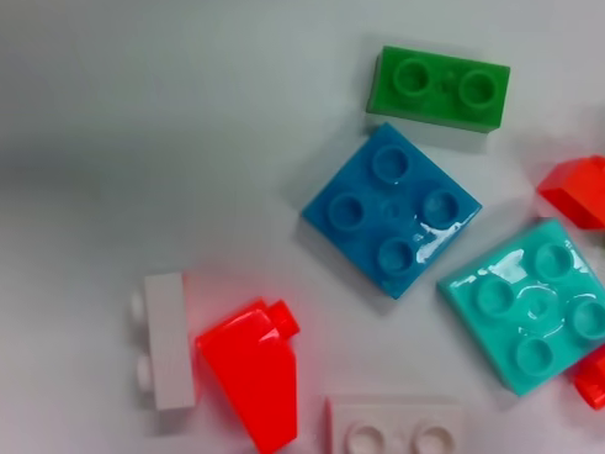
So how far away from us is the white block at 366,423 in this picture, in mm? Roughly 174 mm
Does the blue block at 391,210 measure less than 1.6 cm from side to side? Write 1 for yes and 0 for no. 0
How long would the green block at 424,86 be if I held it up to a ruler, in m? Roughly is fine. Roughly 0.03 m
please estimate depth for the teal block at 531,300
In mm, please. Roughly 178 mm
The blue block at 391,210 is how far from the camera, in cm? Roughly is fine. Roughly 18 cm
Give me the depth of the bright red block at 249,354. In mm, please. Roughly 175 mm
